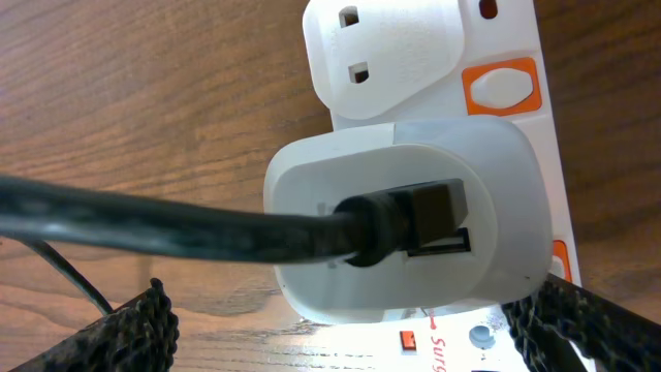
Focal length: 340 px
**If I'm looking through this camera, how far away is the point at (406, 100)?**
about 10.1 cm

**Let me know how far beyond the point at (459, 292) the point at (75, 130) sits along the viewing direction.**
about 12.5 cm

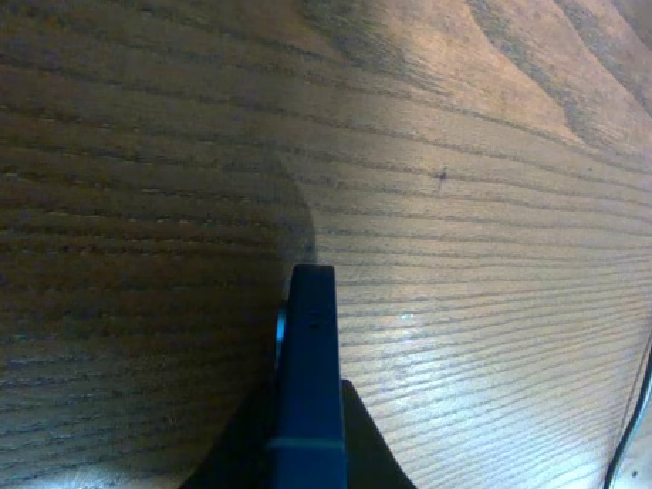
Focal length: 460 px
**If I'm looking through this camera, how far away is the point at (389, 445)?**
about 13.3 cm

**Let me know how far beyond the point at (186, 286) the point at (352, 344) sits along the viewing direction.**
about 3.1 cm

